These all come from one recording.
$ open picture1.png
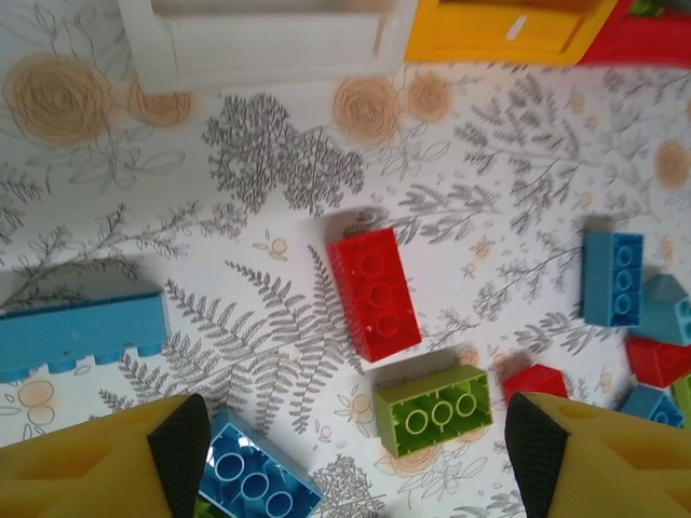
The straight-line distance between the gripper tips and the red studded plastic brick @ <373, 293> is 12.4 cm.
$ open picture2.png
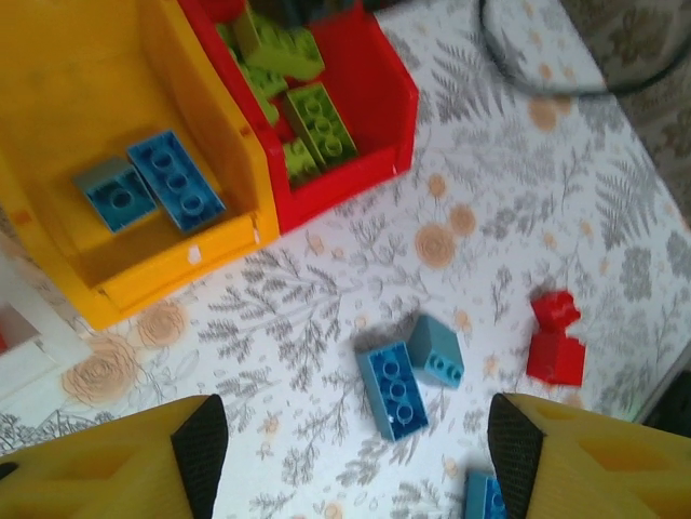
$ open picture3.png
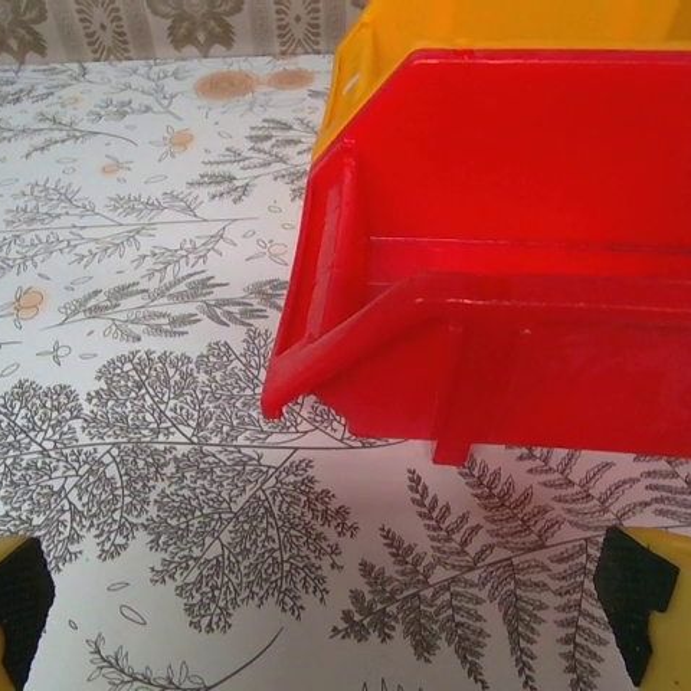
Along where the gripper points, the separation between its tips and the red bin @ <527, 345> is 5.1 cm.
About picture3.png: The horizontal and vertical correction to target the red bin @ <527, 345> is 4.9 cm right and 1.5 cm up.
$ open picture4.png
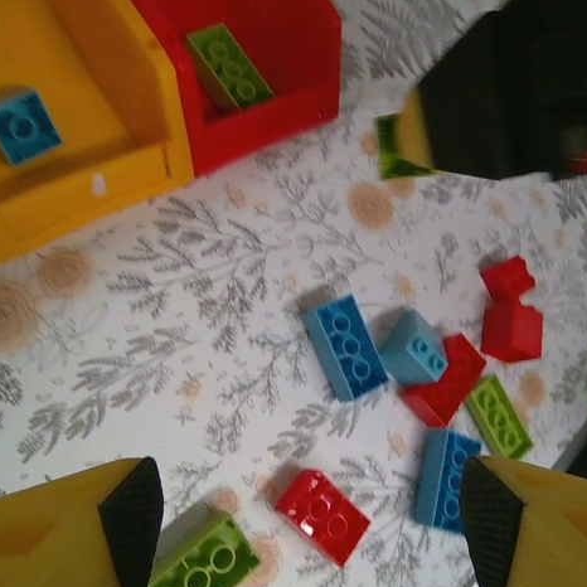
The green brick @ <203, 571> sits 25.0 cm from the camera.
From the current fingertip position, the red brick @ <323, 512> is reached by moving 1.0 cm right, 16.2 cm down and 13.2 cm forward.
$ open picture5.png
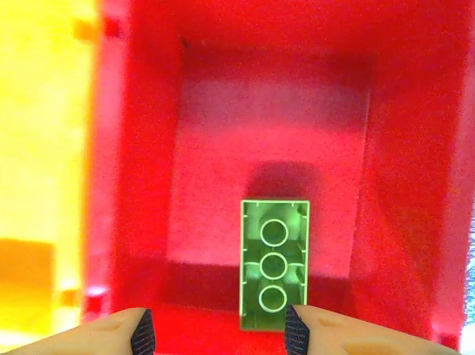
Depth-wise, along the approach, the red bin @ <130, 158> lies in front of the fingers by 4.4 cm.
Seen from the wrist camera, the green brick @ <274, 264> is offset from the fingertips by 2.8 cm right.
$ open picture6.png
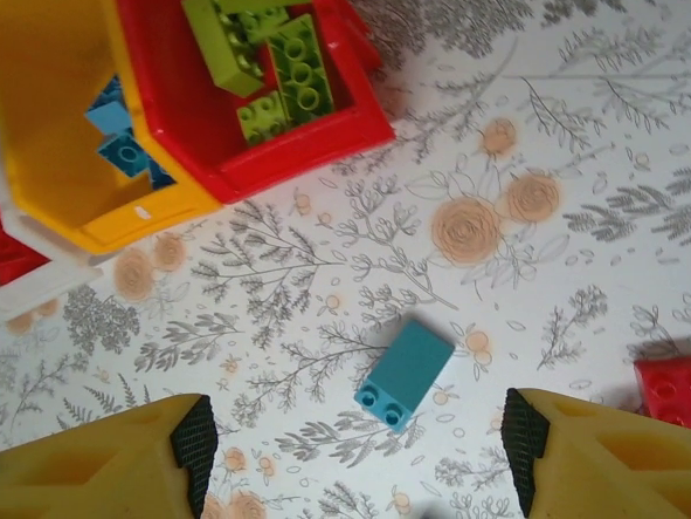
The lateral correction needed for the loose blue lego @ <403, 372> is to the right.
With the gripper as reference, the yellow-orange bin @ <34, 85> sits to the left.
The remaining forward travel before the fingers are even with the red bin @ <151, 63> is 20.3 cm.
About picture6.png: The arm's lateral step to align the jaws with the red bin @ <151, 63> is 11.3 cm left.
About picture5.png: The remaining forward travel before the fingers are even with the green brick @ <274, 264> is 6.3 cm.
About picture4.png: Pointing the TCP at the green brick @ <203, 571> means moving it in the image down.
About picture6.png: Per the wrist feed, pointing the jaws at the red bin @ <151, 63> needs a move up.
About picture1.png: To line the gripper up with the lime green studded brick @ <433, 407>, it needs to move 4.4 cm right.
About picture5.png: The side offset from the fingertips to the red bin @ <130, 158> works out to 3.0 cm left.
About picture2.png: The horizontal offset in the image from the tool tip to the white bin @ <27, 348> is 15.5 cm left.
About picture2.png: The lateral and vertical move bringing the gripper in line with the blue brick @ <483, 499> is 9.6 cm right and 22.0 cm down.
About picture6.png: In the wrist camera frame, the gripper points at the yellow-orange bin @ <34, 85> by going up.
